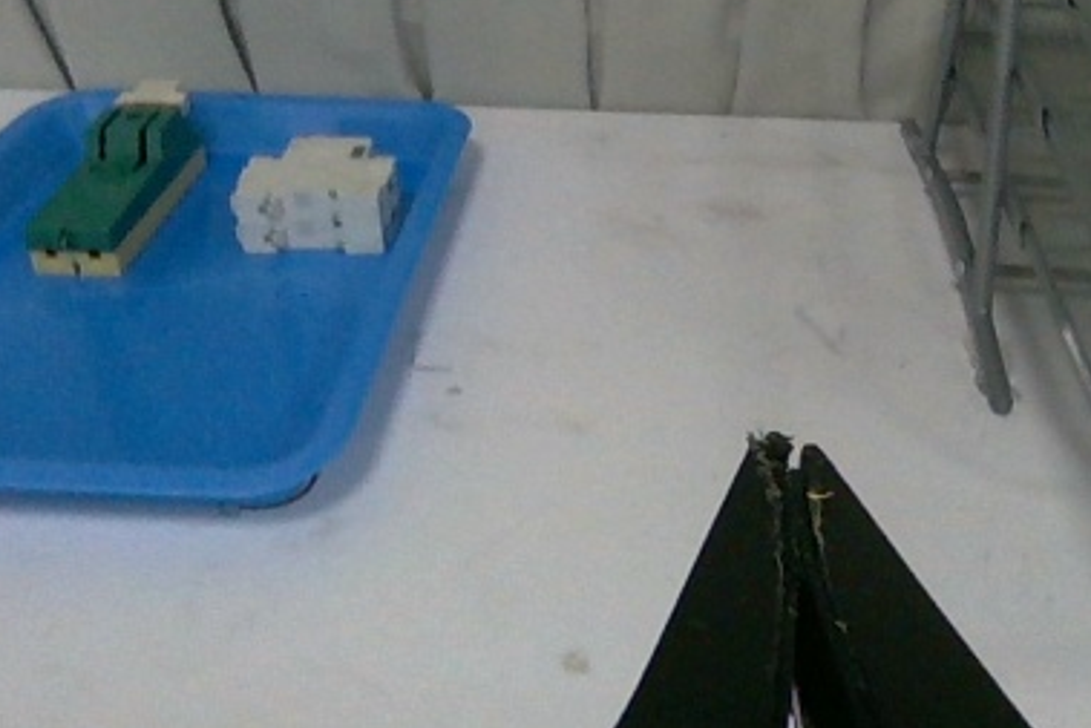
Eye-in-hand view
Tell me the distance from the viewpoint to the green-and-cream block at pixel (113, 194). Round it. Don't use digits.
Fifty-eight centimetres.

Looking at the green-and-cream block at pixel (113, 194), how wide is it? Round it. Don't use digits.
Five centimetres.

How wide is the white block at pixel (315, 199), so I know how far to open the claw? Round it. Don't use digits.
Eight centimetres.

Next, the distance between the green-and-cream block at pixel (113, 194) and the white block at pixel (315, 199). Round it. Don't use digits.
Ten centimetres.

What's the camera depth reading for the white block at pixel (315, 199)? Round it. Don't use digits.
Fifty-eight centimetres.

